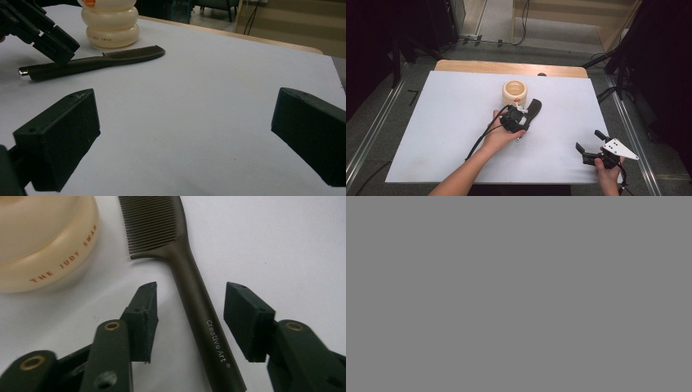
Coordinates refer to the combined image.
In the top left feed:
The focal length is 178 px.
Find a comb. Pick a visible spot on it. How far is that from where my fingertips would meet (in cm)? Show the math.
Where the fingertips would meet: at (186, 108), depth ≈ 11.2 cm
Comb: at (98, 61), depth ≈ 26.7 cm
Ahead = object depth − fingertip depth = 26.7 − 11.2 = 15.5 cm
Right of the fingertips ≈ -12.1 cm
Down from the fingertips ≈ -6.1 cm
Total distance = √(ahead² + right² + down²) = √(15.5² + (-12.1)² + (-6.1)²) = 20.6 cm
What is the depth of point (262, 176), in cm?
14.2
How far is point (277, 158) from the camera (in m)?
0.156
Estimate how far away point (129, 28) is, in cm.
32.9
